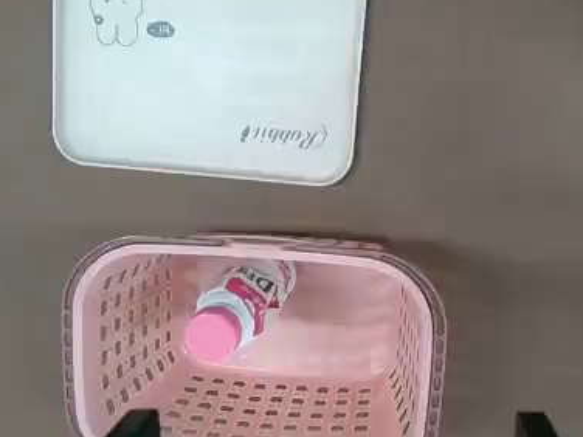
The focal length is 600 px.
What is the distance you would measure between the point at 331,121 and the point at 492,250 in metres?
0.21

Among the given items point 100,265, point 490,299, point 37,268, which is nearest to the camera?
point 100,265

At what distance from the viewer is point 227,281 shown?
497 mm

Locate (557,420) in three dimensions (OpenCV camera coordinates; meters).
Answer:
(0.287, 0.220, 0.617)

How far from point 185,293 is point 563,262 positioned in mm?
398

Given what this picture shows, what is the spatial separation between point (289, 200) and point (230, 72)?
14.1cm

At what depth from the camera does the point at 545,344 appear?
0.61m

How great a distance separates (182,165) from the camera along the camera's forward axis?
64.1cm

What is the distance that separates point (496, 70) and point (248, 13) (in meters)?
0.25

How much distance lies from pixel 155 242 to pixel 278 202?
0.18 m

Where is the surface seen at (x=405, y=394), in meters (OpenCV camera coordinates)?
(0.103, 0.159, 0.534)

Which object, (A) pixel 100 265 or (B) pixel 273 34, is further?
(B) pixel 273 34

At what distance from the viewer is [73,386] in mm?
503

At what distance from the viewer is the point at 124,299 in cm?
55.7

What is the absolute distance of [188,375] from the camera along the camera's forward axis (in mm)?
647

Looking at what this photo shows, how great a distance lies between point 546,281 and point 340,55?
0.31 metres

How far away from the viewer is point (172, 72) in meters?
0.63

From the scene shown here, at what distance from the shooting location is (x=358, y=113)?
604mm

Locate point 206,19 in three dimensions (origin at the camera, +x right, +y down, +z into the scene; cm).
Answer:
(-8.2, -19.7, 61.3)

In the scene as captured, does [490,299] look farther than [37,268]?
No

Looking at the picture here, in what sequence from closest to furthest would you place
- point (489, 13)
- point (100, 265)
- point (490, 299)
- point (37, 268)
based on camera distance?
point (100, 265) < point (489, 13) < point (490, 299) < point (37, 268)

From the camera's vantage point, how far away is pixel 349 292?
630 mm

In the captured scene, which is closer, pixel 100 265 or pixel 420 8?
pixel 100 265
